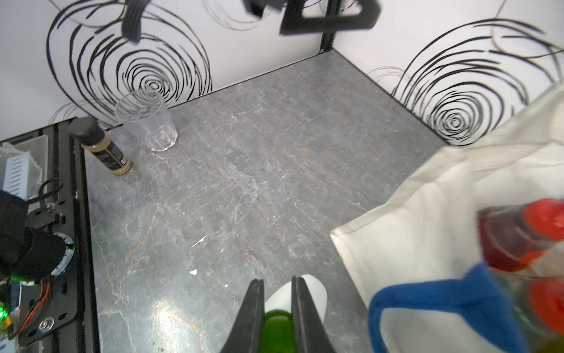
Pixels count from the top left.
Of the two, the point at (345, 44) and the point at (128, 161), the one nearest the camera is the point at (128, 161).
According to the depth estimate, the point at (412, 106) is 514 millimeters from the camera.
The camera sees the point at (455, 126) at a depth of 452 millimeters.
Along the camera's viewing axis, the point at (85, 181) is 390 millimeters out.
